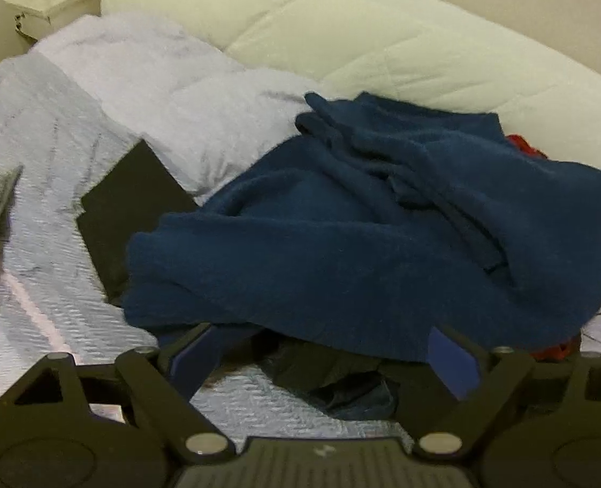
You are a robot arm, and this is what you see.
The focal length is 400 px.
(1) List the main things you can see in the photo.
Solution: Dark blue cloth, dark fabric, a bit of red fabric, pale bedding, padded cream surface, black gripper
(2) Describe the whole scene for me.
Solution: A crumpled pile of cloth lies on pale, textured bedding, with a dark blue piece on top and darker fabric and bits of red showing from under it. A cream padded surface runs along the back. The two sides of a black gripper reach in from the bottom of the view.
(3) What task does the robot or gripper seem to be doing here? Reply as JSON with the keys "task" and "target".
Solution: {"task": "picking up or tidying fabric on a bed", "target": "pile of cloth items"}
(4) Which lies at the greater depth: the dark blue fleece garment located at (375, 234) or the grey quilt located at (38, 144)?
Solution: The more distant is the grey quilt.
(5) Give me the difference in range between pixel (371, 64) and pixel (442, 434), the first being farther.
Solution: 513 mm.
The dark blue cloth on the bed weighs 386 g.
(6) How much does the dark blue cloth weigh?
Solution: The dark blue cloth weighs 386 g.
